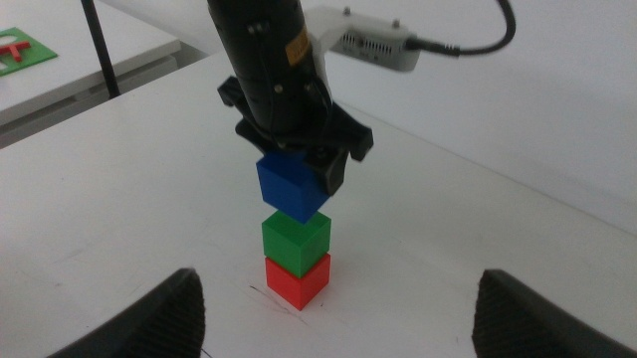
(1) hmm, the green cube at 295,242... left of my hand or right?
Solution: Left.
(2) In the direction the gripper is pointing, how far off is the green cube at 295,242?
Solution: 11.0 inches.
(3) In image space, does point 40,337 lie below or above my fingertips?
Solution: Below.
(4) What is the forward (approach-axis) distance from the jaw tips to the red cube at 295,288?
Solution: 12.0 inches.
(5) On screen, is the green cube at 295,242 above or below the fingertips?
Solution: Above.
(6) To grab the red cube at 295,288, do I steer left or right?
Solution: Left.
